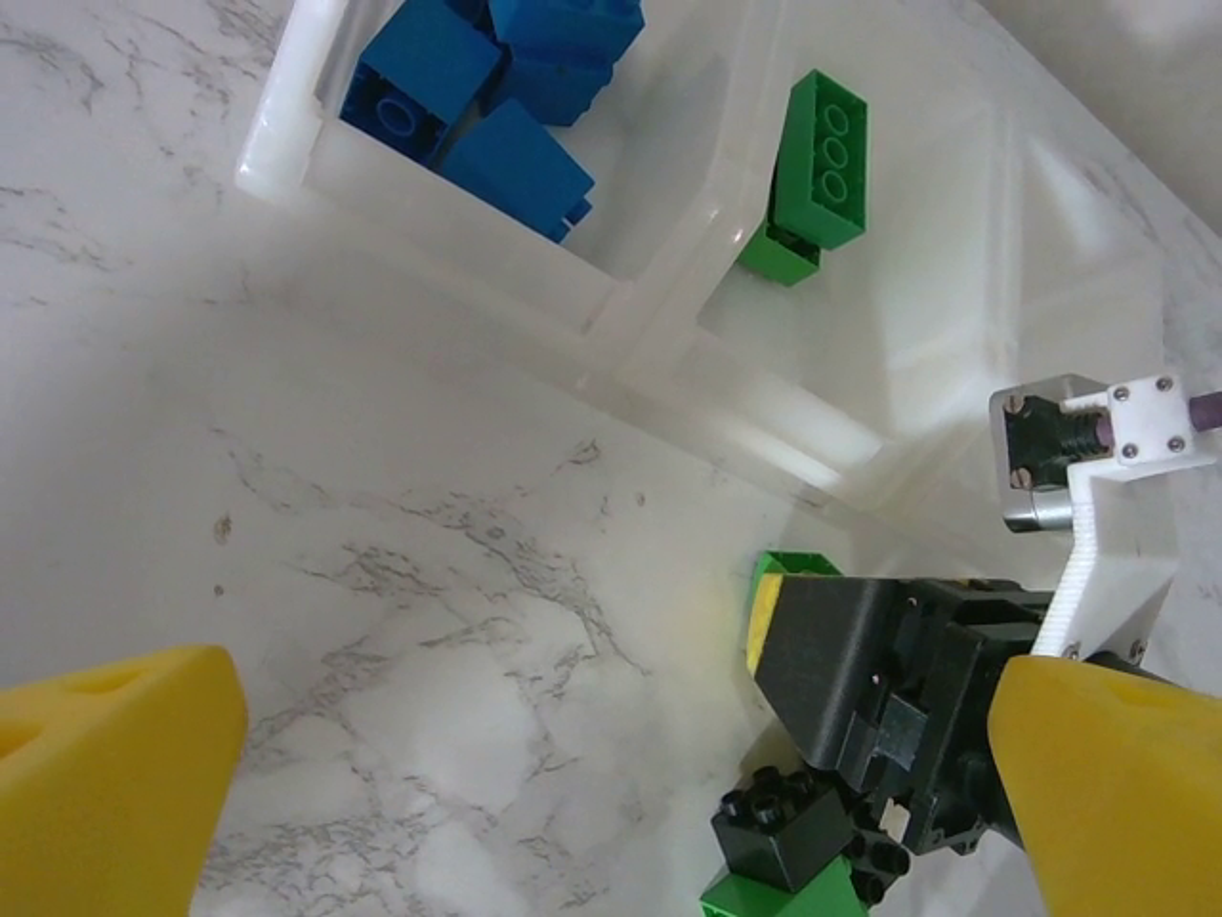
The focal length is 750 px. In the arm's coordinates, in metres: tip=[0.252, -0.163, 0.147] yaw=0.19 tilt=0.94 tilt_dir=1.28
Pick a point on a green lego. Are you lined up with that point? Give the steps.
Green lego: at (821, 163)
Where the gripper would land, going straight down: (351, 676)
Error right in the image ≈ 0.150 m
Error up in the image ≈ 0.199 m
Image right, in the arm's axes = (cos(yaw), sin(yaw)) = (cos(0.19), sin(0.19)) = (0.982, 0.189)
Image up, in the arm's axes = (-sin(yaw), cos(yaw)) = (-0.189, 0.982)
Move = error right · image right + error up · image up = 0.150 · (0.982, 0.189) + 0.199 · (-0.189, 0.982) = (0.110, 0.224) m
New position = tip + move = (0.252, -0.163) + (0.110, 0.224) = (0.362, 0.061) m
Length of the move = √(0.110² + 0.224²) = 0.250 m
Lined up (within 0.02 m)? 0.250 ≥ 0.02, so no
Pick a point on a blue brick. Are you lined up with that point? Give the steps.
Blue brick: at (422, 71)
Where the gripper would land, going straight down: (351, 676)
Error right in the image ≈ -0.007 m (as if seen from straight overhead; perspective puts the point's pixel right of the landing spot)
Error up in the image ≈ 0.176 m
Image right, in the arm's axes = (cos(yaw), sin(yaw)) = (cos(0.19), sin(0.19)) = (0.982, 0.189)
Image up, in the arm's axes = (-sin(yaw), cos(yaw)) = (-0.189, 0.982)
Move = error right · image right + error up · image up = -0.007 · (0.982, 0.189) + 0.176 · (-0.189, 0.982) = (-0.040, 0.172) m
New position = tip + move = (0.252, -0.163) + (-0.040, 0.172) = (0.212, 0.009) m
Length of the move = √((-0.040)² + 0.172²) = 0.177 m
Lined up (within 0.02 m)? 0.177 ≥ 0.02, so no
